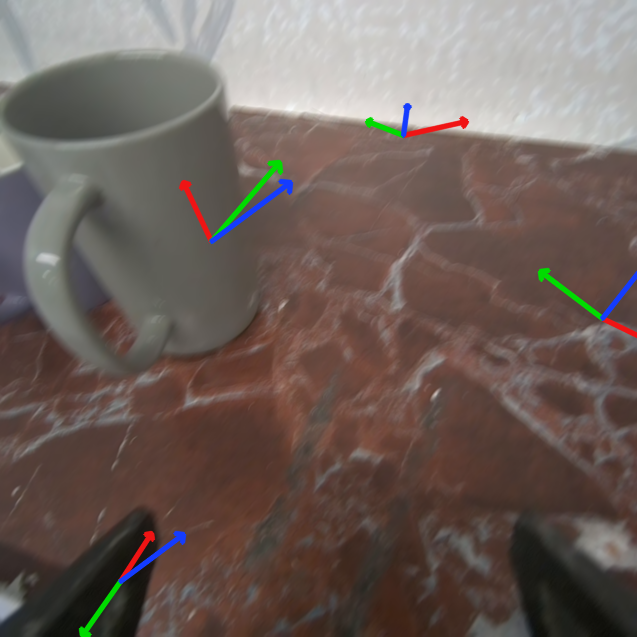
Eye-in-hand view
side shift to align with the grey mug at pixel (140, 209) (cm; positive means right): -6.6
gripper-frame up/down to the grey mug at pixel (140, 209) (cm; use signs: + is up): 6.3
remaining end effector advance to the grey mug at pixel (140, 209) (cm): 7.2
